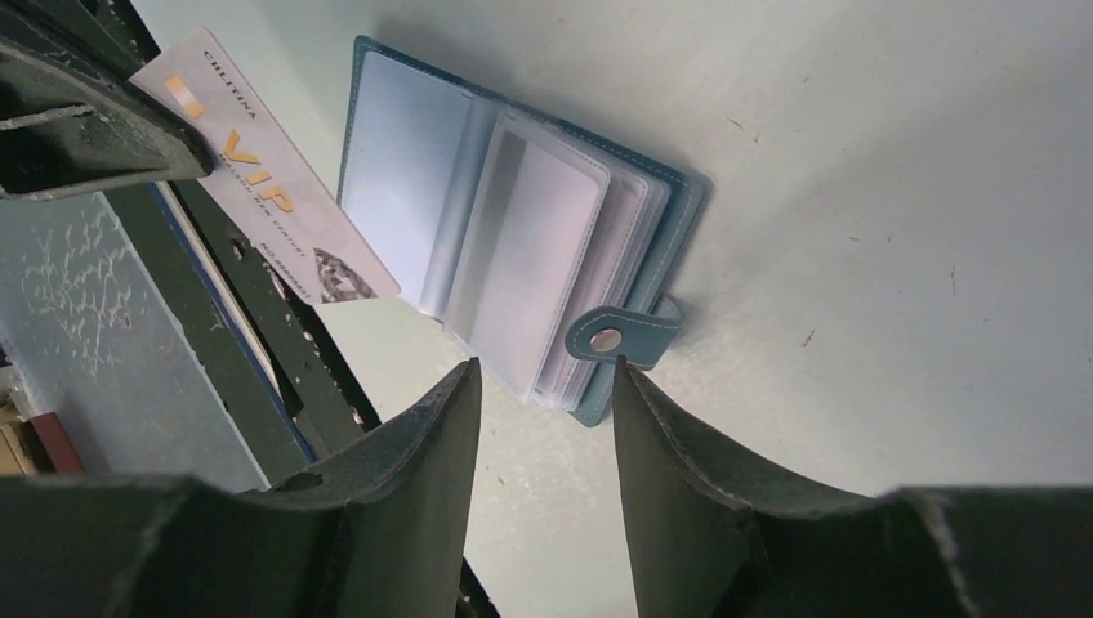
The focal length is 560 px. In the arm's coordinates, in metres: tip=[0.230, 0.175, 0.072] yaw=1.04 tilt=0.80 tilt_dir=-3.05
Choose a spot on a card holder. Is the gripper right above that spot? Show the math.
Card holder: at (529, 219)
Where the gripper would land: (580, 349)
Offset right in the picture ≈ -0.034 m
Offset up in the picture ≈ 0.034 m
Picture right, in the arm's axes = (cos(yaw), sin(yaw)) = (cos(1.04), sin(1.04)) = (0.506, 0.862)
Picture up, in the arm's axes = (-sin(yaw), cos(yaw)) = (-0.862, 0.506)
Move = offset right × picture right + offset up × picture up = -0.034 × (0.506, 0.862) + 0.034 × (-0.862, 0.506) = (-0.047, -0.012) m
New position = tip + move = (0.230, 0.175) + (-0.047, -0.012) = (0.183, 0.163) m
Length of the move = √((-0.047)² + (-0.012)²) = 0.049 m
Lined up (within 0.02 m)? 0.049 ≥ 0.02, so no
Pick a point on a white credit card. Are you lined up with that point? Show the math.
White credit card: at (263, 186)
Where the gripper would land: (580, 349)
Offset right in the picture ≈ -0.087 m
Offset up in the picture ≈ 0.047 m
Picture right, in the arm's axes = (cos(yaw), sin(yaw)) = (cos(1.04), sin(1.04)) = (0.506, 0.862)
Picture up, in the arm's axes = (-sin(yaw), cos(yaw)) = (-0.862, 0.506)
Move = offset right × picture right + offset up × picture up = -0.087 × (0.506, 0.862) + 0.047 × (-0.862, 0.506) = (-0.085, -0.051) m
New position = tip + move = (0.230, 0.175) + (-0.085, -0.051) = (0.145, 0.124) m
Length of the move = √((-0.085)² + (-0.051)²) = 0.099 m
Lined up (within 0.02 m)? 0.099 ≥ 0.02, so no
